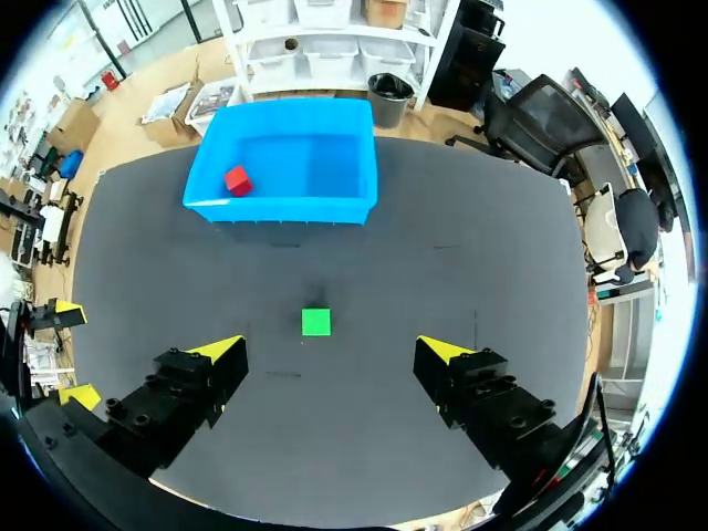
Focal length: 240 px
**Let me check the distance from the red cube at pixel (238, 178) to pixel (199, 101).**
~145.9 centimetres

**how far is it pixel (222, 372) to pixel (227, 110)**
It comes to 34.0 centimetres.

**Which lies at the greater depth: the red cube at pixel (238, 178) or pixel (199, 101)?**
Pixel (199, 101) sits farther back.

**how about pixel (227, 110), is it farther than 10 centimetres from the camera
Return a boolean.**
true

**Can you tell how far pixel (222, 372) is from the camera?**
7.1 centimetres or so.

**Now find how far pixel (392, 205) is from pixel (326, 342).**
My estimate is 19.5 centimetres.

